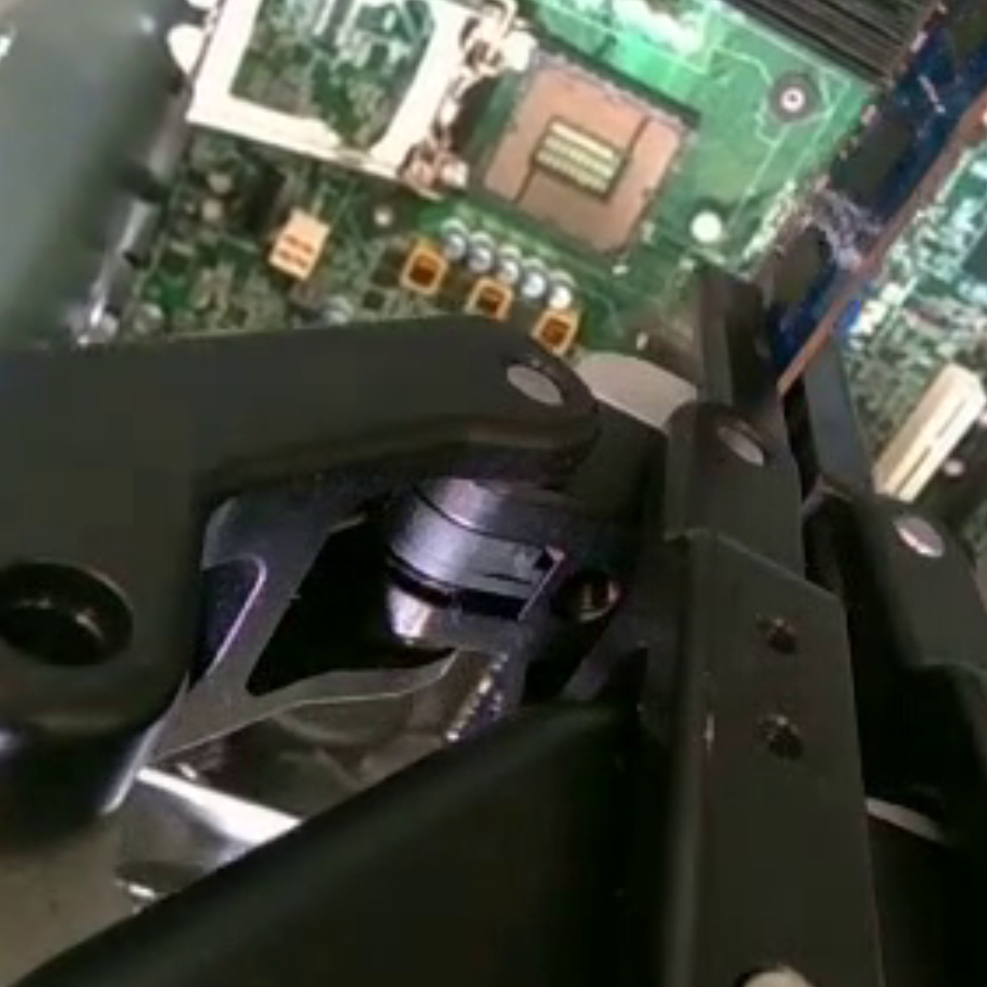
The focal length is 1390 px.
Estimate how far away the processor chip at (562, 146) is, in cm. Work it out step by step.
Physical size ~ 3.9 cm
Opposite edges: (512, 121), (656, 193)
Apparent size = sqrt((656 - 512)**2 + (193 - 121)**2) = 161 px
Depth = focal length * physical size / apparent size = 1390 * 3.9 / 161 = 33.7 cm
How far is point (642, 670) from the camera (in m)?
0.094
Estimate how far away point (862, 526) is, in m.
0.124
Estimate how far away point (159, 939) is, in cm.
6.0
